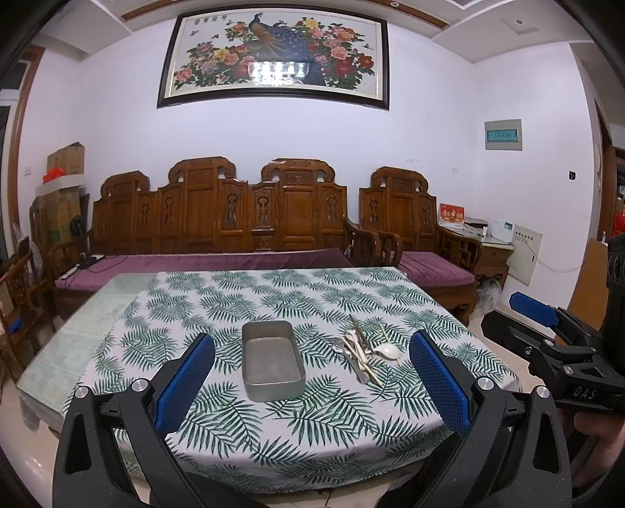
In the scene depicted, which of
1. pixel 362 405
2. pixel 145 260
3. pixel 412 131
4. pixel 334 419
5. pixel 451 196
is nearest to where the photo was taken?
pixel 334 419

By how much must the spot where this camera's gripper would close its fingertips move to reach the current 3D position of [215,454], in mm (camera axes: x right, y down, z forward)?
(-160, 276, 150)

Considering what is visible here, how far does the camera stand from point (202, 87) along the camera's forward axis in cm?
129.1

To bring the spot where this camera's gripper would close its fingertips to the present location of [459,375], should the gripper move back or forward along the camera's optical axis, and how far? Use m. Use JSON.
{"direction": "back", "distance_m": 0.054}

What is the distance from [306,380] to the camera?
0.475m

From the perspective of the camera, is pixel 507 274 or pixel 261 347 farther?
pixel 507 274

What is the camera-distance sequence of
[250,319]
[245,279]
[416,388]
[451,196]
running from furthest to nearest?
[451,196]
[245,279]
[250,319]
[416,388]

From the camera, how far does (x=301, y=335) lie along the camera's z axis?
624 mm

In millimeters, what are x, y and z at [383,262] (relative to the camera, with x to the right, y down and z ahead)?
(421, -18, 1381)

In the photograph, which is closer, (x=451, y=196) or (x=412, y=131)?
(x=412, y=131)

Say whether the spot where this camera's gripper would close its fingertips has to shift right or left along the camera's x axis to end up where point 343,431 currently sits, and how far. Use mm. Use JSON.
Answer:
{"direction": "right", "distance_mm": 55}

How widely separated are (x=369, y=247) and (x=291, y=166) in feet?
2.748

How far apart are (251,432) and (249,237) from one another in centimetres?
140.9

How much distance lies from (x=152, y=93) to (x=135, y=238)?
3.906 feet

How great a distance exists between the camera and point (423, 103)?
5.150 feet

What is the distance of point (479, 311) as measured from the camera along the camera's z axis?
160.3 cm

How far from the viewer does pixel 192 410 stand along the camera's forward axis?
0.360 metres

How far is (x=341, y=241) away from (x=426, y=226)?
29.80 inches

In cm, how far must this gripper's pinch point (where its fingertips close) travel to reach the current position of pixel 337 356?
46.3

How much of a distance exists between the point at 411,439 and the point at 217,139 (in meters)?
1.897

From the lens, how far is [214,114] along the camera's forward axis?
1399 millimetres

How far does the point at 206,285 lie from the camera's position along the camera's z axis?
866 millimetres

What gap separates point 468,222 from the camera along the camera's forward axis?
5.918 feet

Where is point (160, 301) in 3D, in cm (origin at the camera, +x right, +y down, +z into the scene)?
(-53.7, 12.5, 72.3)

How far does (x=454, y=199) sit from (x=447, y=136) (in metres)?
0.595

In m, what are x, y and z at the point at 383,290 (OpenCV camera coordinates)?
(0.273, 0.096, 0.895)

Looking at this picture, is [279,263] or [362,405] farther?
[279,263]
